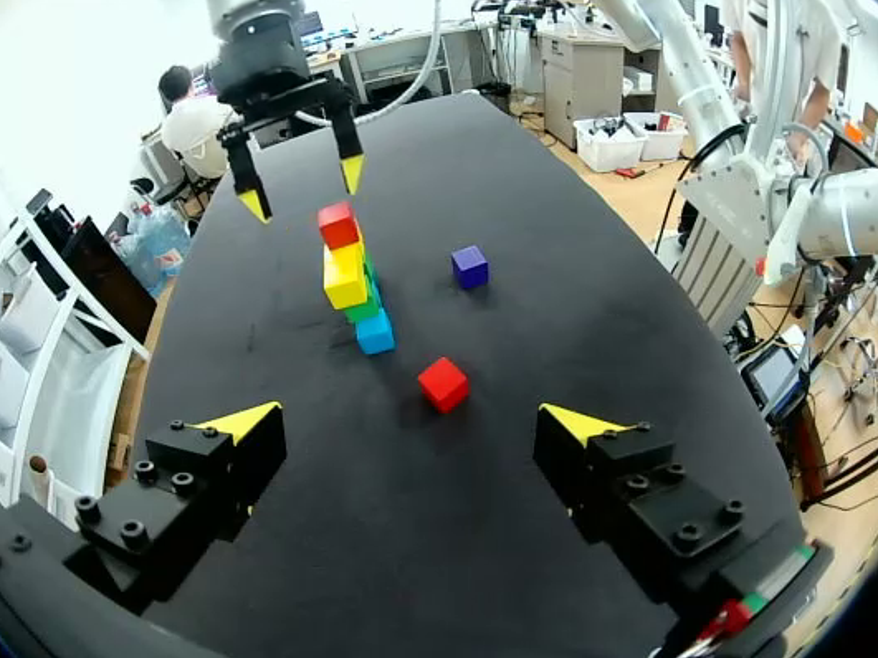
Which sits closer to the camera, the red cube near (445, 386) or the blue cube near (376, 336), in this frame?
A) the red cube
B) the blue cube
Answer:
A
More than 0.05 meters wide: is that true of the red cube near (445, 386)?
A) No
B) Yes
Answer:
A
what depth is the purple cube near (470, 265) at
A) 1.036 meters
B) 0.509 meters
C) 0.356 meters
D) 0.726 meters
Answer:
C
